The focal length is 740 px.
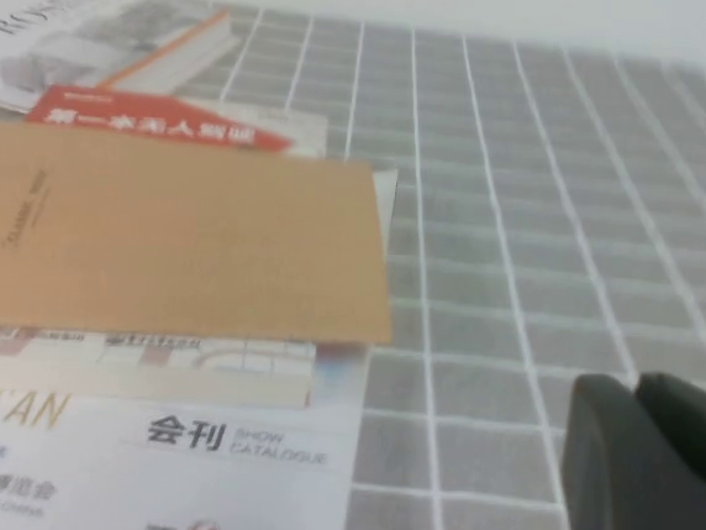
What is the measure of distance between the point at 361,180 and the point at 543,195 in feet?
0.50

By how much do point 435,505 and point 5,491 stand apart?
15.2 centimetres

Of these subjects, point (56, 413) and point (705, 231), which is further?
point (705, 231)

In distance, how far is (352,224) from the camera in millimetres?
363

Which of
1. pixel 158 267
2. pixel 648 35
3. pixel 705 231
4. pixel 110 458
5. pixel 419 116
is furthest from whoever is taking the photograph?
pixel 648 35

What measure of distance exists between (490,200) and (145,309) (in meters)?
0.26

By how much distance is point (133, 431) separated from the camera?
280 mm

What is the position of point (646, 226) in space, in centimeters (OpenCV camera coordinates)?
(18.2, -2.4, 47.0)

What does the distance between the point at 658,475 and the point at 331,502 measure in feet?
0.64

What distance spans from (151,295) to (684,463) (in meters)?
0.25

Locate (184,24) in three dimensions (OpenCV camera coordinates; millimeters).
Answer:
(-138, -198, 621)

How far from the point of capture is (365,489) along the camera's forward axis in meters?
0.28

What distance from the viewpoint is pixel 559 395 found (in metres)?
0.34

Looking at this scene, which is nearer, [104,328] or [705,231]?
[104,328]

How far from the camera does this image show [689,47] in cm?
73.7

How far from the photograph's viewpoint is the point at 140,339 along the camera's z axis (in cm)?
29.5

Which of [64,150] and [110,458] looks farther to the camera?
[64,150]

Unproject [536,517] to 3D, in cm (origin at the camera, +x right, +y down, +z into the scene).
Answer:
(6.9, 9.5, 28.0)

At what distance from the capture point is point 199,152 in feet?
1.29

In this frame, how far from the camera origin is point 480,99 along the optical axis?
2.014 ft

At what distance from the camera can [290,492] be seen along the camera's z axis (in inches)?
10.43

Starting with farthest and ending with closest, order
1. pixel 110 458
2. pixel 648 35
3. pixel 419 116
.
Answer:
pixel 648 35
pixel 419 116
pixel 110 458

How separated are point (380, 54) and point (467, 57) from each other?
81 mm
